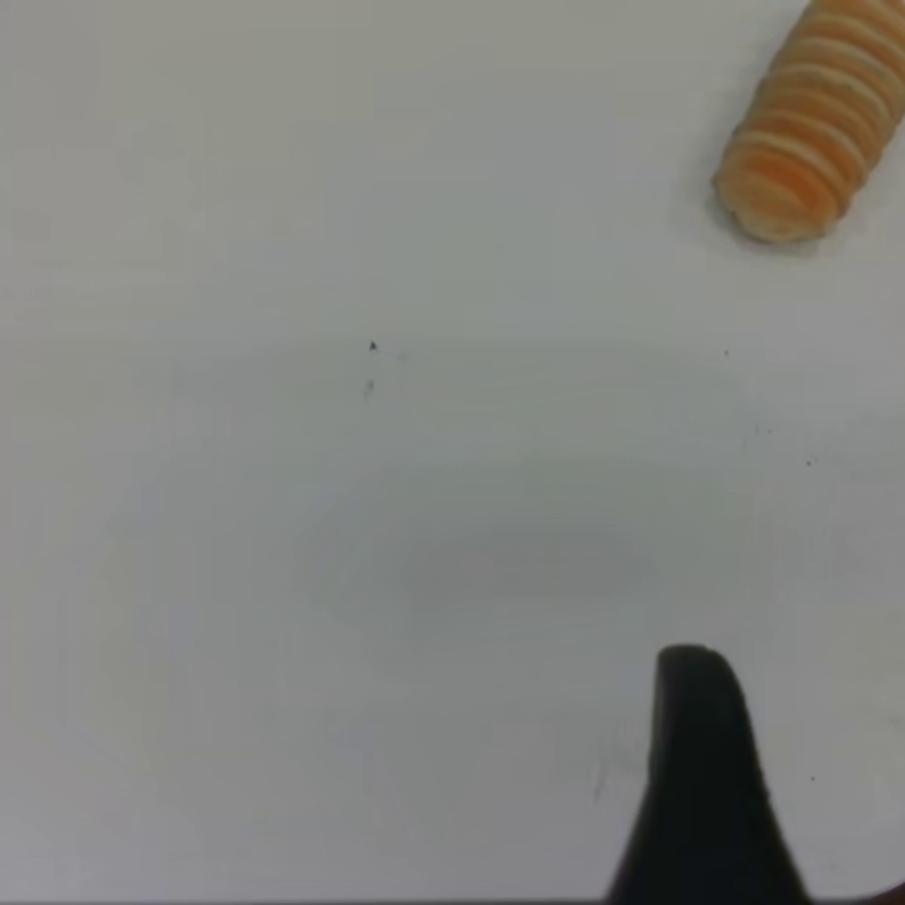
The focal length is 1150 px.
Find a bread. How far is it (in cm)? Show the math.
Location: (839, 83)
Endpoints: (763, 83), (883, 148)
Apparent size = √((883 − 763)² + (148 − 83)²) = 136 px
True size ≈ 6.2 cm
Depth = focal length × true size / apparent size = 1150 × 6.2 / 136 = 52.4 cm
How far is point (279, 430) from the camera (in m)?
0.49
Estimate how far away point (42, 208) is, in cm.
55.0
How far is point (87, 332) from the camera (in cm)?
51.8
